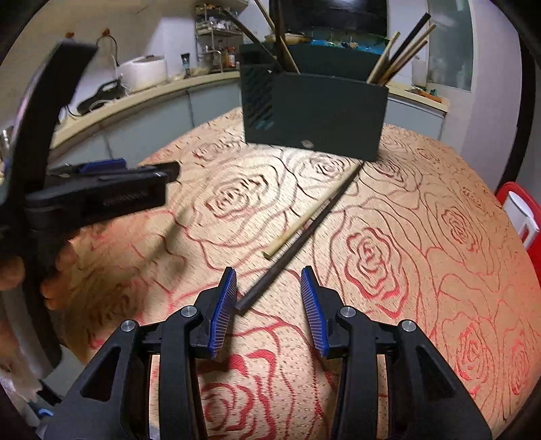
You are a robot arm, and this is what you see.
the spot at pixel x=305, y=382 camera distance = 8 centimetres
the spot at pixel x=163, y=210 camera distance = 19 centimetres
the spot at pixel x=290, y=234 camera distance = 17 centimetres
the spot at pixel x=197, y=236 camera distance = 17 centimetres
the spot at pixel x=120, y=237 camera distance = 17 centimetres
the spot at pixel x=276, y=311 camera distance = 12 centimetres
